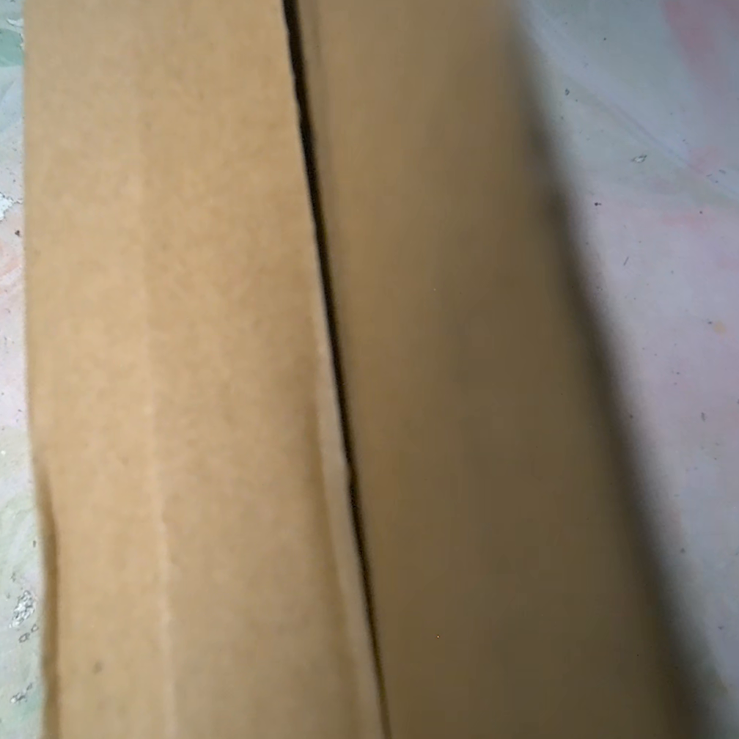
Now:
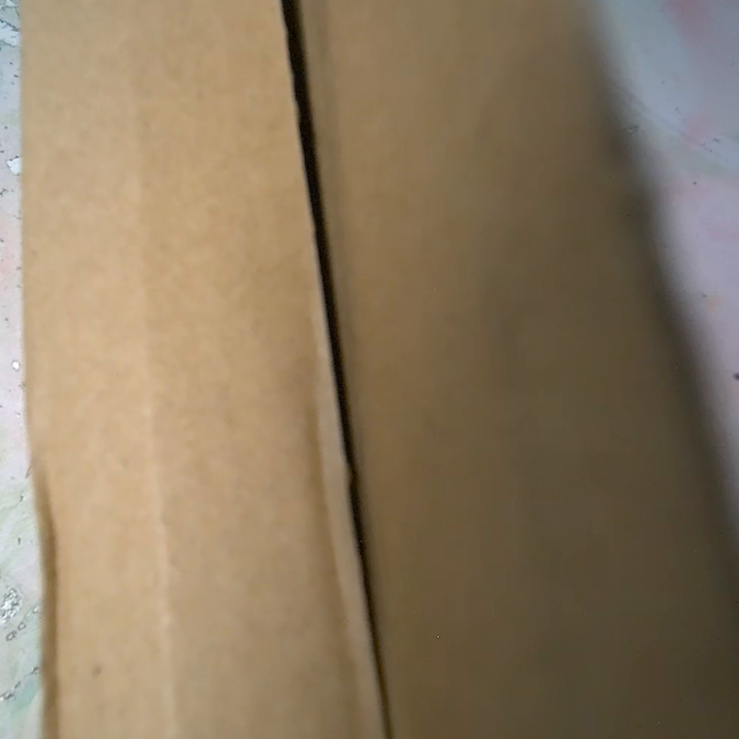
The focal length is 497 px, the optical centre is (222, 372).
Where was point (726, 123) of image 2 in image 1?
[732, 155]
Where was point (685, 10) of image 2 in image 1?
[692, 45]
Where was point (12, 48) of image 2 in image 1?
hidden
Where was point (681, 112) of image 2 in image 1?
[688, 143]
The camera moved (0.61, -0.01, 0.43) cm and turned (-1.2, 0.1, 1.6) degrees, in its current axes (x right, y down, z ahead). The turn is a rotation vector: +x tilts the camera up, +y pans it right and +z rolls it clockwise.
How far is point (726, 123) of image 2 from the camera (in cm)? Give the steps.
In image 1: (732, 155)
Lens distortion: small, but non-square pixels can throw off triangulation
Depth by eye ≈ 24.5 cm
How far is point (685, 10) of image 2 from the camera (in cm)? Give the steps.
In image 1: (692, 45)
Lens distortion: small, but non-square pixels can throw off triangulation
Depth by eye ≈ 26.0 cm
